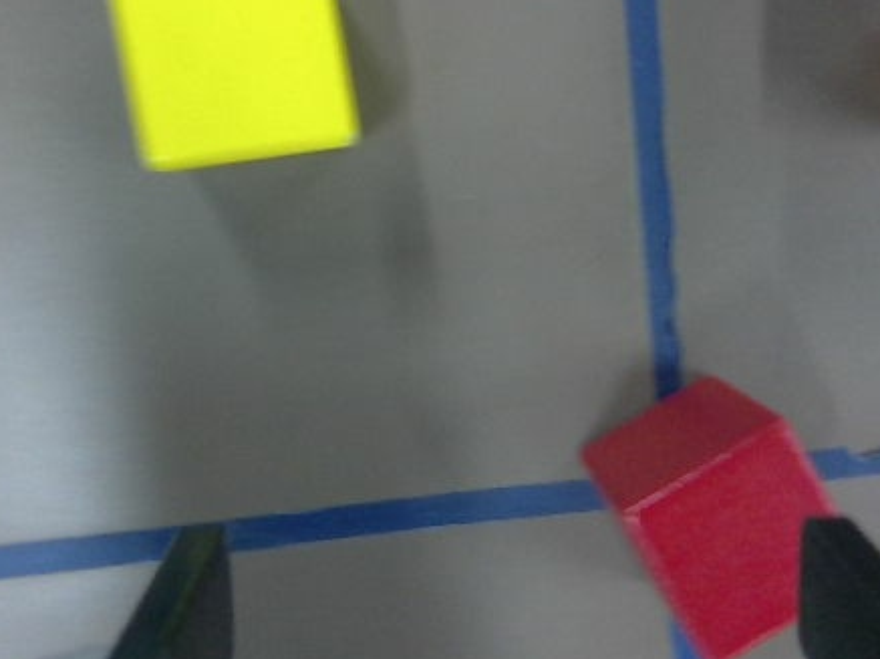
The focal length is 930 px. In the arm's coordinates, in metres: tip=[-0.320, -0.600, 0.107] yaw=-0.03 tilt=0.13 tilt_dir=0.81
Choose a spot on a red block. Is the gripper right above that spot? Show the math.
Red block: pixel (713, 486)
Where the gripper would land: (447, 397)
Gap right in the picture ≈ 0.061 m
Gap up in the picture ≈ -0.014 m
Picture right, in the arm's axes = (cos(yaw), sin(yaw)) = (cos(-0.03), sin(-0.03)) = (1.000, -0.030)
Picture up, in the arm's axes = (-sin(yaw), cos(yaw)) = (0.030, 1.000)
Move = gap right × picture right + gap up × picture up = 0.061 × (1.000, -0.030) + (-0.014) × (0.030, 1.000) = (0.061, -0.016) m
Target = tip + move = (-0.320, -0.600) + (0.061, -0.016) = (-0.259, -0.616) m
Length of the move = √(0.061² + (-0.016)²) = 0.063 m
Lined up (within 0.02 m)? 0.063 ≥ 0.02, so no
